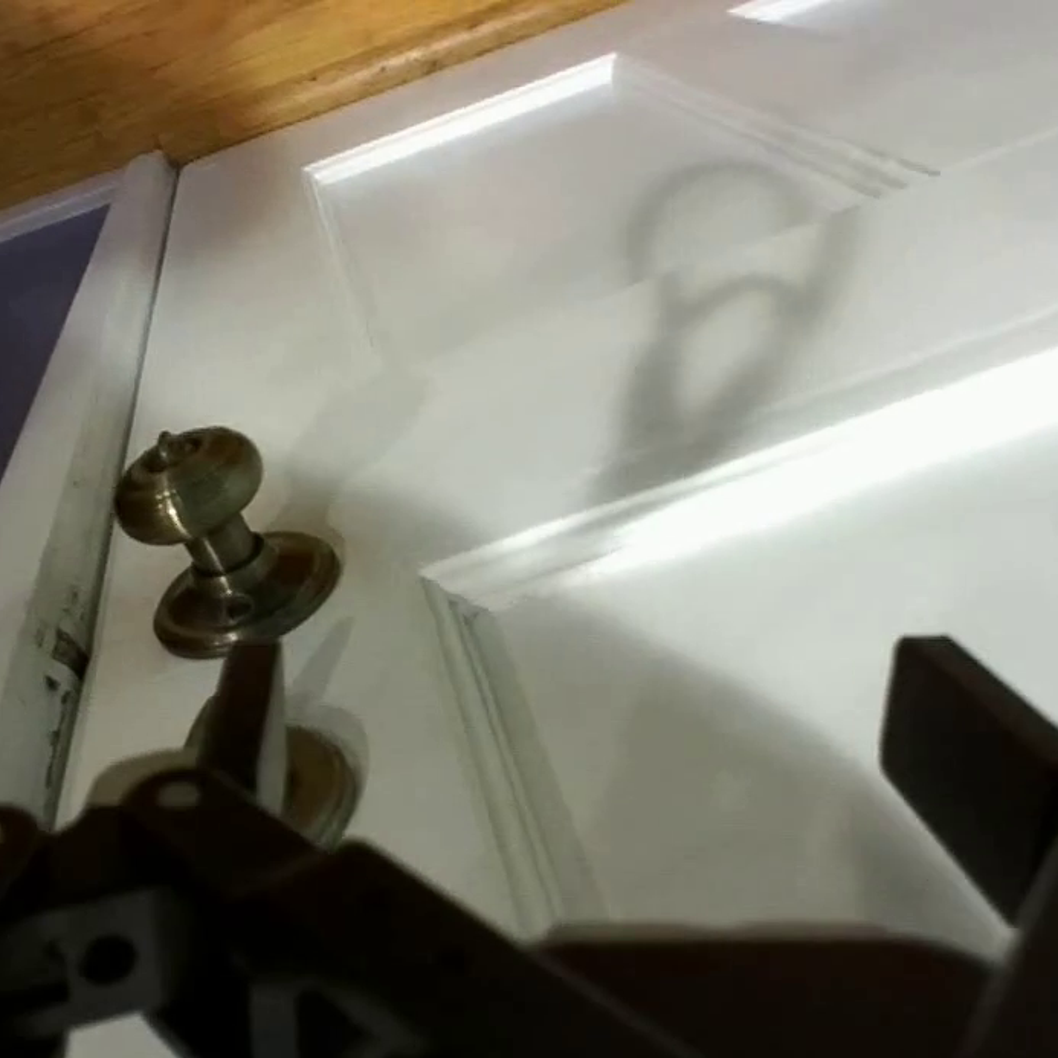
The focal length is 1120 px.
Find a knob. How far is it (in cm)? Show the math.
Location: (254, 585)
Opposite edges: (141, 455), (278, 637)
Span in the image = √((278 − 141)² + (637 − 455)²) = 228 px
Actual span ≈ 7.5 cm
Distance = focal length × actual span / span in the image = 1120 × 7.5 / 228 = 36.8 cm
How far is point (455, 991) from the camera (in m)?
0.082
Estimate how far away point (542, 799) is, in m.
0.293
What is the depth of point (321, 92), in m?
1.151
